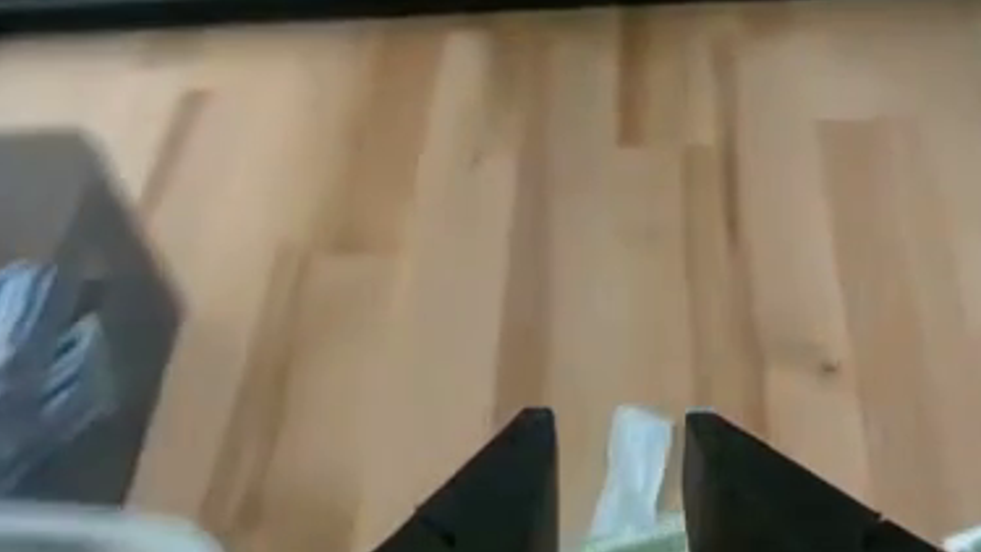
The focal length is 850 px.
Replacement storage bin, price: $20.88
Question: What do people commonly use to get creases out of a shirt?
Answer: An iron

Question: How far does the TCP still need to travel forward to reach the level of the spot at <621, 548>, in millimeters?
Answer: About 137 millimeters, forward only.

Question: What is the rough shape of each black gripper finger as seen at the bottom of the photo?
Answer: Triangular

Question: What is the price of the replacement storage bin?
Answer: The replacement storage bin costs $20.88.

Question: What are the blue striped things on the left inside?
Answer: A grey container

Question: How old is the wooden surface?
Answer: I can't tell the age of the wooden surface from the photo.

